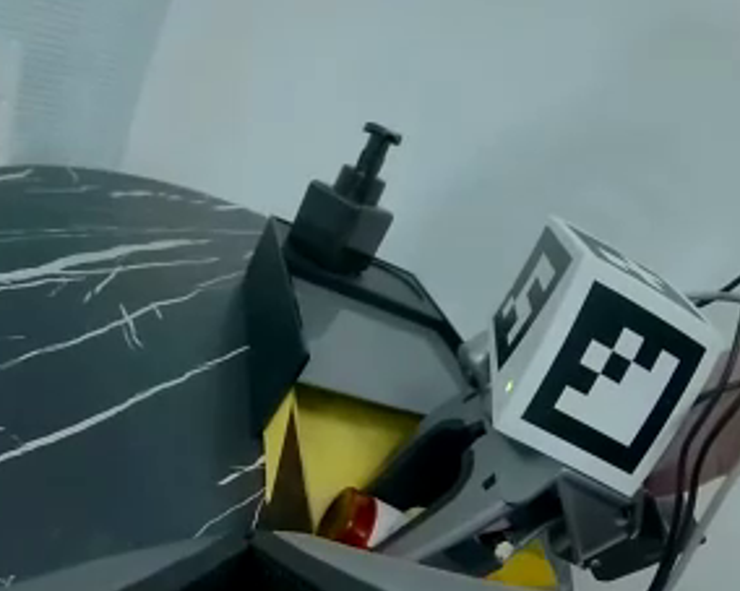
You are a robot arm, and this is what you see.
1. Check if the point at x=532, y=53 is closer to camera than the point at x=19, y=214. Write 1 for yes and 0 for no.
0
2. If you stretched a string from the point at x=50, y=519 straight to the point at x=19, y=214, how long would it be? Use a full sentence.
The Euclidean distance from the point at x=50, y=519 to the point at x=19, y=214 measures 0.353 metres.
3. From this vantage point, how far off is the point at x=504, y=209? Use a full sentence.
From the viewpoint of this photo, the point at x=504, y=209 is 0.665 metres away.
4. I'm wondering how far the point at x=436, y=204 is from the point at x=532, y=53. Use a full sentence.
The distance separating the point at x=532, y=53 and the point at x=436, y=204 is roughly 0.309 metres.
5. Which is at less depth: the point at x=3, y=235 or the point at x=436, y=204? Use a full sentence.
From the camera's viewpoint, the closer of the point at x=3, y=235 and the point at x=436, y=204 is the point at x=3, y=235.
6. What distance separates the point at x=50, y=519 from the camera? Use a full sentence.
The depth of the point at x=50, y=519 is 0.125 metres.
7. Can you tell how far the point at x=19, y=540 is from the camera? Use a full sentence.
The point at x=19, y=540 has a depth from the camera of 0.107 metres.
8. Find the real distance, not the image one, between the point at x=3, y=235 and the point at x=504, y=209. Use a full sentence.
Taking depth into account, the point at x=3, y=235 and the point at x=504, y=209 are 0.692 metres apart.
